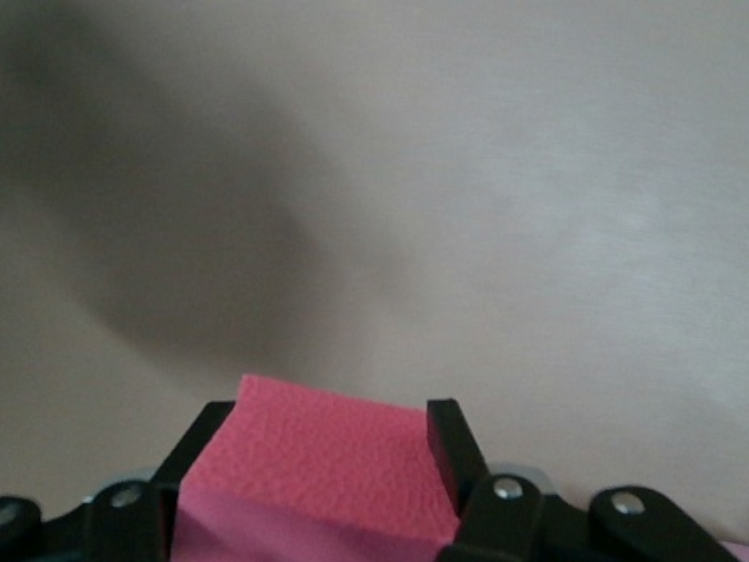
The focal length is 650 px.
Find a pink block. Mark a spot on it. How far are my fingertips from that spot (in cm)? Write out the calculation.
Where the fingertips would meet: at (333, 426), depth ~ 16.4 cm
Pink block: at (313, 490), depth ~ 12.3 cm
Forward = object depth - fingertip depth = 12.3 - 16.4 = -4.1 cm
Right of the fingertips ~ -0.1 cm
Down from the fingertips ~ -0.3 cm
Total distance = sqrt(forward**2 + right**2 + down**2) = sqrt((-4.1)**2 + (-0.1)**2 + (-0.3)**2) = 4.1 cm
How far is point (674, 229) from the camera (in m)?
0.253
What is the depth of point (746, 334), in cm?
25.9
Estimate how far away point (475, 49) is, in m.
0.243
